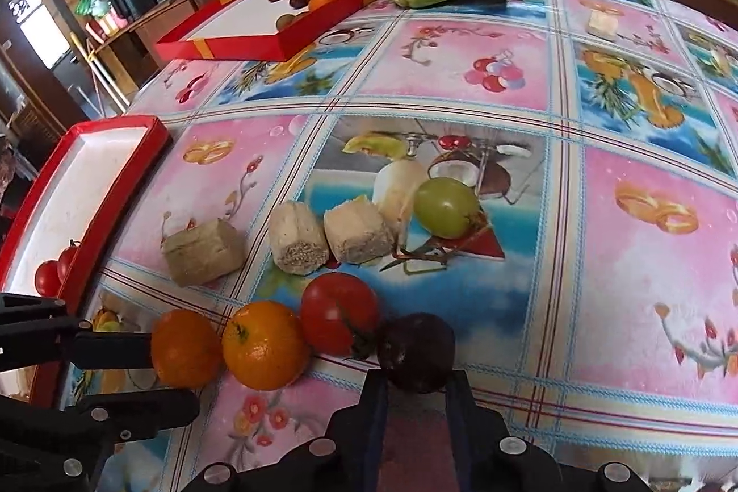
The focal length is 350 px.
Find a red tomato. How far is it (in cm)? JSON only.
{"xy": [339, 311], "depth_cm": 11.7}
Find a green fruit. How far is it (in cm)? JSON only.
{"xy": [447, 205], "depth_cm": 13.6}
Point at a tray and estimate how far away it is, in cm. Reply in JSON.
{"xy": [260, 44], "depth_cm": 22.8}
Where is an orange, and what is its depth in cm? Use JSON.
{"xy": [267, 351], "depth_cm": 11.4}
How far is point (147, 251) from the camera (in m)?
0.179
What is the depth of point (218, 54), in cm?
25.8
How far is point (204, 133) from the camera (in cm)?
21.6
